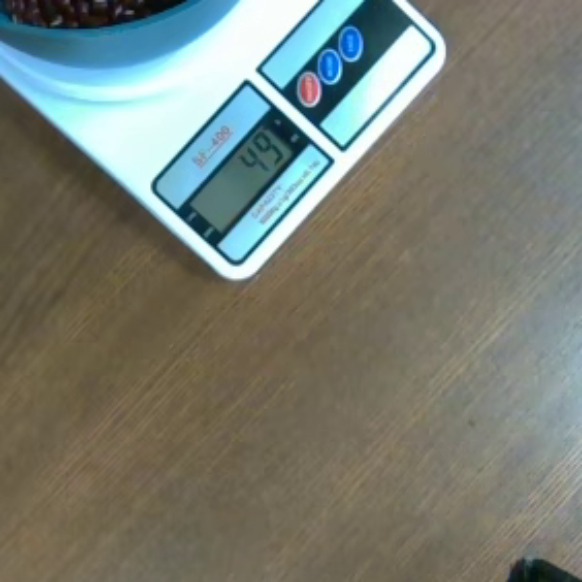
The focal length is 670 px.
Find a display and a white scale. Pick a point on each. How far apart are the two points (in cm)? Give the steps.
Display: at (261, 157), depth ≈ 31.0 cm
White scale: at (228, 126), depth ≈ 30.9 cm
Offset in the image plane ≈ 2.1 cm
Depth offset = 31.0 − 30.9 = 0.1 cm
Total distance = √(offset in the image plane² + depth offset²) = √(2.1² + 0.1²) = 2.1 cm
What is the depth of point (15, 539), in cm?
32.2
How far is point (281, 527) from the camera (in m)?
0.317
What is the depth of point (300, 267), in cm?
32.4
